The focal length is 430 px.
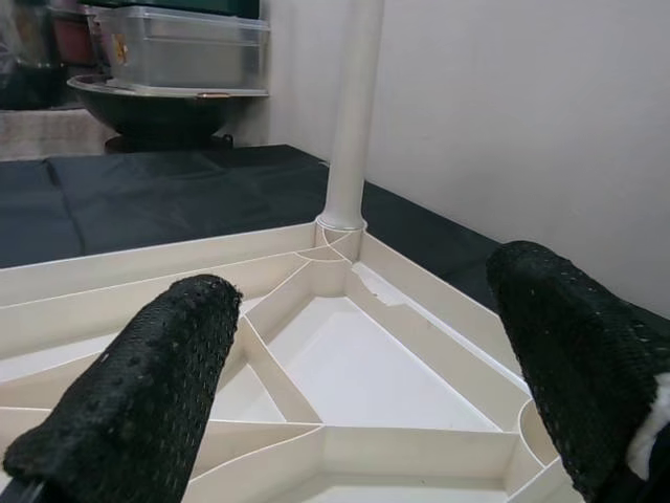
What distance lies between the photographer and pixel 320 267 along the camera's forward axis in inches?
15.11

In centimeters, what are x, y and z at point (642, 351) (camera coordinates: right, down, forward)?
(4.4, 1.5, 6.1)

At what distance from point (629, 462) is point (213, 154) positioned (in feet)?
2.62

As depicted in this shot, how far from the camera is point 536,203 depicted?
1.683ft

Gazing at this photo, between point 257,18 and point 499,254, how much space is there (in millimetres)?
948

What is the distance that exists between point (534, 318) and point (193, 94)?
0.88 metres

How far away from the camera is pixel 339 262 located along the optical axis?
386mm

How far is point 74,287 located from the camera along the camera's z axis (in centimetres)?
31.7

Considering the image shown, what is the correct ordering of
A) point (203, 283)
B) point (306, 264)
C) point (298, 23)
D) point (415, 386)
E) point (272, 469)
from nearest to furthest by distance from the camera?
point (203, 283) < point (272, 469) < point (415, 386) < point (306, 264) < point (298, 23)

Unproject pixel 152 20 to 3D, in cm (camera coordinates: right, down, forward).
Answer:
(-34.0, -42.0, 76.5)

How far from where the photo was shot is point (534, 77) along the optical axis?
0.49 metres

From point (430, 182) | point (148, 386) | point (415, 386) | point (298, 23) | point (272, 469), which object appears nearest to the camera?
point (148, 386)

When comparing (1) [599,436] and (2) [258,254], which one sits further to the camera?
(2) [258,254]

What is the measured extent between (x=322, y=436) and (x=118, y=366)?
0.17 m

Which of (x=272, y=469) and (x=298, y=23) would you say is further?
(x=298, y=23)

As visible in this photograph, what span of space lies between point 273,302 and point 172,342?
0.862 feet

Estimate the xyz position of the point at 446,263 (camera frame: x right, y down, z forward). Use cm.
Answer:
(12.2, 1.4, 47.9)

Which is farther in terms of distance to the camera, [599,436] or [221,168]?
[221,168]

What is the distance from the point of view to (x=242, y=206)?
0.55 m

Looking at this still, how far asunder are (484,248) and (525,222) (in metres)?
0.06

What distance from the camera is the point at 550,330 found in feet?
0.26

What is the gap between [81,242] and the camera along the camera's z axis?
0.42 m

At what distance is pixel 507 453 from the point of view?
223mm
